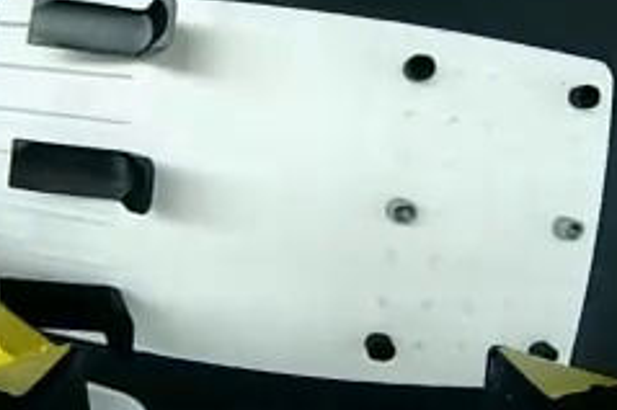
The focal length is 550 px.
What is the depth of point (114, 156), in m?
0.211
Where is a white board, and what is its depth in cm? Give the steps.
Location: (285, 127)
Edge pixels: (262, 370), (306, 11)
Size in pixels = √((306 − 262)² + (370 − 11)²) = 362 px
Physical size ≈ 15.9 cm
Distance = focal length × physical size ÷ size in pixels = 550 × 15.9 ÷ 362 = 24.2 cm
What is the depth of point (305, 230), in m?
0.228
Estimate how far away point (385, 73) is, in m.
0.227
